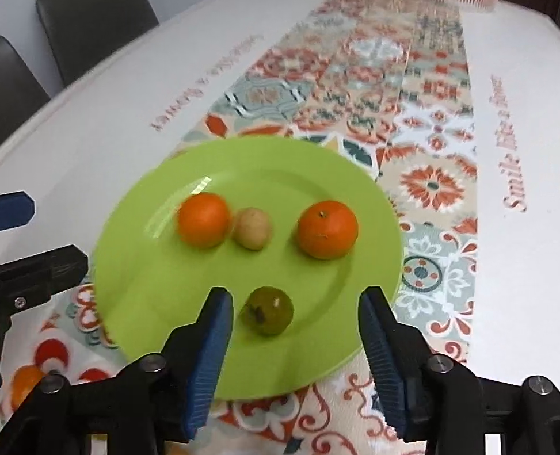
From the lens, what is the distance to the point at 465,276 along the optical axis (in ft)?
0.76

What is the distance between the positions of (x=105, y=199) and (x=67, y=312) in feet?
0.38

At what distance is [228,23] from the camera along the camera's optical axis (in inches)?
22.76

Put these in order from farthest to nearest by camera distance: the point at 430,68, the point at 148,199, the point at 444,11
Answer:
the point at 444,11 → the point at 430,68 → the point at 148,199

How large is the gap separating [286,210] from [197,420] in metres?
0.21

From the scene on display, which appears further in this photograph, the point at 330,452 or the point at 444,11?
the point at 444,11

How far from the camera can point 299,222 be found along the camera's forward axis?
23.9cm

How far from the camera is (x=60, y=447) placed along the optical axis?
0.05 metres

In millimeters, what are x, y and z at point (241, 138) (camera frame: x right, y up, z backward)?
(-35, 79, -311)

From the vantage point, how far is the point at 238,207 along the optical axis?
11.07 inches

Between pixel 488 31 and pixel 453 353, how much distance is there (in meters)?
0.66

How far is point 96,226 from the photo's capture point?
287mm

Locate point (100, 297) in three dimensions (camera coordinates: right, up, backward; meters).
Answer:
(-0.123, -0.049, -0.219)

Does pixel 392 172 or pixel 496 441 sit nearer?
pixel 496 441

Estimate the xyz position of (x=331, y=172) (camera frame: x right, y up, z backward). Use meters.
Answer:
(0.041, 0.044, -0.282)

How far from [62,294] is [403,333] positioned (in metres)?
0.26

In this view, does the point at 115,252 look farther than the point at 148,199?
No

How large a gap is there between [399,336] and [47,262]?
0.13m

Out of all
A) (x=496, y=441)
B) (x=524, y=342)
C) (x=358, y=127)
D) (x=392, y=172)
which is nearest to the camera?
(x=496, y=441)

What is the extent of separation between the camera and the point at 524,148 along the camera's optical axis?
0.32m

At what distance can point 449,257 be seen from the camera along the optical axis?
24.4 centimetres

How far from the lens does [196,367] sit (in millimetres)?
84

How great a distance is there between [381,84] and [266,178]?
21.8 centimetres
